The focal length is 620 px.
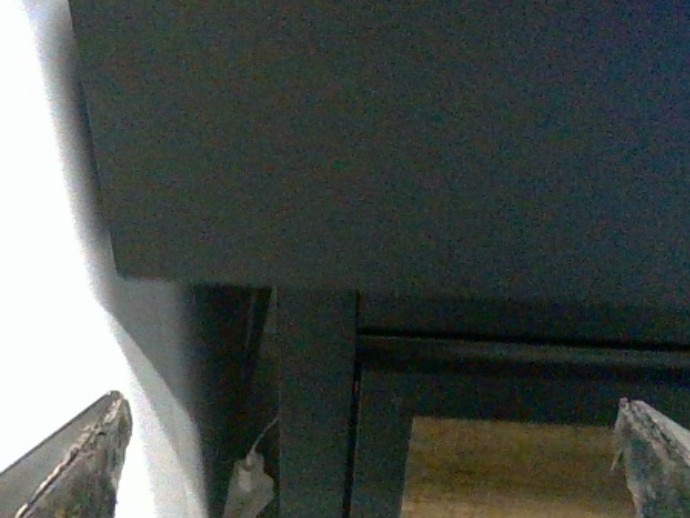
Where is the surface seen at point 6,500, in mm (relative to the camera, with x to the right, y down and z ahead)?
(-40, 29, 69)

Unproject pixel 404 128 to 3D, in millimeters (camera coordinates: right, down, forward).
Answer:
(18, -40, 191)

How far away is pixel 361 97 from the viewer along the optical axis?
0.19 metres

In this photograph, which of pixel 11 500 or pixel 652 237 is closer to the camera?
pixel 11 500

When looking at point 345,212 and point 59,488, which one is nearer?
point 59,488

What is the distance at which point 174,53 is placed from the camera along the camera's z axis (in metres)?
0.18

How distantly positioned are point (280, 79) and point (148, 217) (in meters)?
0.07

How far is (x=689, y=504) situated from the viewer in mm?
83

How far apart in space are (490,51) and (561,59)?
21 millimetres

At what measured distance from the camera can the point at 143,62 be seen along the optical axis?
0.18m

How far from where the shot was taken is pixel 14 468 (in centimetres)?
7.5

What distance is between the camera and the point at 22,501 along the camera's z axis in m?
0.07

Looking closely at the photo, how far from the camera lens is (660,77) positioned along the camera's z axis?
7.28 inches

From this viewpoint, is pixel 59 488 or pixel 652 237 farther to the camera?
pixel 652 237

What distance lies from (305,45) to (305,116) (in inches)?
0.81

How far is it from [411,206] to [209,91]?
0.07 m

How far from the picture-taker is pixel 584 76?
185mm

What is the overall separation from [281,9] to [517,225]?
100 millimetres

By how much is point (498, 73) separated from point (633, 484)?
0.412 ft

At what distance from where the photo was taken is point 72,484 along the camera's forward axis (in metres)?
0.08

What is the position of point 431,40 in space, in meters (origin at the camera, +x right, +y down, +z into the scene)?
(0.024, -0.062, 0.179)
